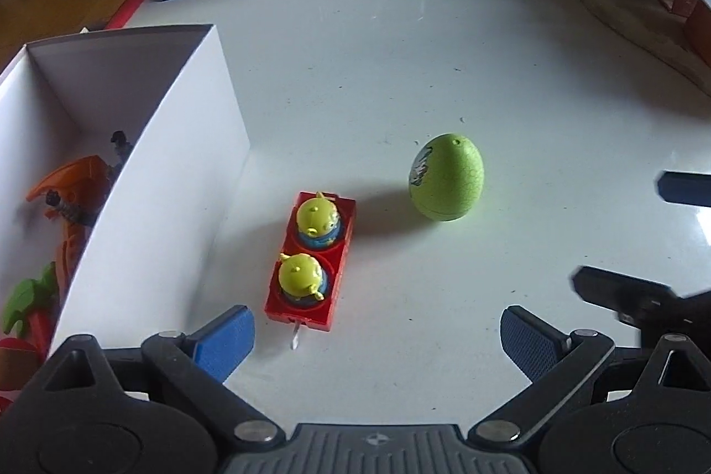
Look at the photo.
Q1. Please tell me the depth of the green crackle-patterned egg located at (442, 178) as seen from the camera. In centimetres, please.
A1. Roughly 24.2 centimetres.

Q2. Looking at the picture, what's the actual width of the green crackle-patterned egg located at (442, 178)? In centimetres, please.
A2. Roughly 4.7 centimetres.

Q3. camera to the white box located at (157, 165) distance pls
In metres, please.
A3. Roughly 0.181 metres.

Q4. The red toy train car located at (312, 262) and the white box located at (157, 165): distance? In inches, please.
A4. Roughly 3.9 inches.

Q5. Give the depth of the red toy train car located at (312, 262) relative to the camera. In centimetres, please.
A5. Roughly 22.4 centimetres.

